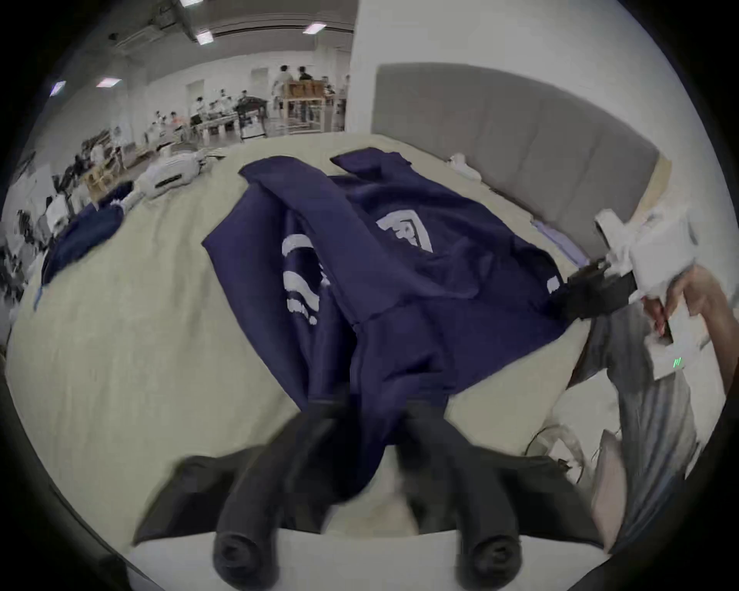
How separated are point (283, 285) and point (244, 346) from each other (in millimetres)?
60

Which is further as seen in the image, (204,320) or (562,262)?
(562,262)

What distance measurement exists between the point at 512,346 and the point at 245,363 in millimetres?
230

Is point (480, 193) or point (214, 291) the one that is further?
point (480, 193)

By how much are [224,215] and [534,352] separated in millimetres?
427

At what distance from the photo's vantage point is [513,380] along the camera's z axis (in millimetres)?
166

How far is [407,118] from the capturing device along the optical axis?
69.2 cm

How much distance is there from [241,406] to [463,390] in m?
0.165

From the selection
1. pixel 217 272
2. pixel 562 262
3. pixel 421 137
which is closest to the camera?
pixel 217 272

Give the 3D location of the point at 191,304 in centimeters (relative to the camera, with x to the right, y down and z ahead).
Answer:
(-16.9, 0.8, 16.3)

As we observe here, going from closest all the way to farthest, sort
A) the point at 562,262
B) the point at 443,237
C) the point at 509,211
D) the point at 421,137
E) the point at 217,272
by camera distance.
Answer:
the point at 217,272
the point at 443,237
the point at 562,262
the point at 509,211
the point at 421,137

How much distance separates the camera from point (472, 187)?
0.486m

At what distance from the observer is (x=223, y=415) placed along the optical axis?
0.376 ft

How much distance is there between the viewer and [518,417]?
144mm

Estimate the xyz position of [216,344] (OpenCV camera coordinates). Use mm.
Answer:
(-123, 39, 146)

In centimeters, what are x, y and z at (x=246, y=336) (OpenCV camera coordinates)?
(-9.6, 3.1, 15.2)

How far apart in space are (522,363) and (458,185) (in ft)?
1.484

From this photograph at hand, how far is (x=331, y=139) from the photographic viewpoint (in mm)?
647

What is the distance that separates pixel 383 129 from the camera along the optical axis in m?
0.839

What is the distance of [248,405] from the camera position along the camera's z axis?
124mm

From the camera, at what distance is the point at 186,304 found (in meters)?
0.162

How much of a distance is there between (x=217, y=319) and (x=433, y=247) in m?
0.244

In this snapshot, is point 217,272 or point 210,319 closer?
point 210,319
